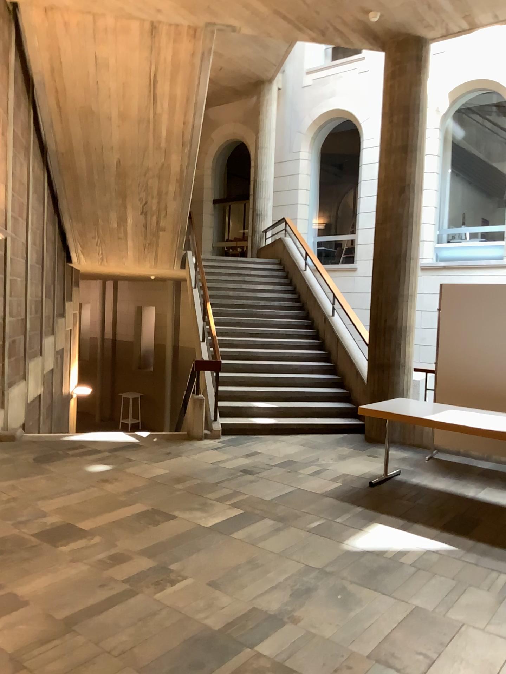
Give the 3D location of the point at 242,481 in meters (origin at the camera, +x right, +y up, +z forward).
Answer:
(-0.08, -1.34, 4.96)

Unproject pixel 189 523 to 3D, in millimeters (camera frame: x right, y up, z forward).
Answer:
(-444, -1389, 4023)

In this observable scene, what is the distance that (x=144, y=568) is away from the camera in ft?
10.9

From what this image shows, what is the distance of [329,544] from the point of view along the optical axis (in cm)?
376

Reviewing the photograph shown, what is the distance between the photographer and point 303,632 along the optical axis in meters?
2.75

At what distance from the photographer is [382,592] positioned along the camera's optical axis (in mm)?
3162

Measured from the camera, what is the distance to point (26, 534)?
3.72m

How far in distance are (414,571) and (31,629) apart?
85.2 inches

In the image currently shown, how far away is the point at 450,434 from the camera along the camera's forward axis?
15.2ft

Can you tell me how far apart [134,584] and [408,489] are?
2.64m

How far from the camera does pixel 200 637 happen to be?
2.68 meters

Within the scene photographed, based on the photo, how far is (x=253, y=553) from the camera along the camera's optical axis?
3.59 m

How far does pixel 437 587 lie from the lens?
3242mm

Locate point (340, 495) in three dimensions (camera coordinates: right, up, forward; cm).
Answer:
(73, -138, 470)
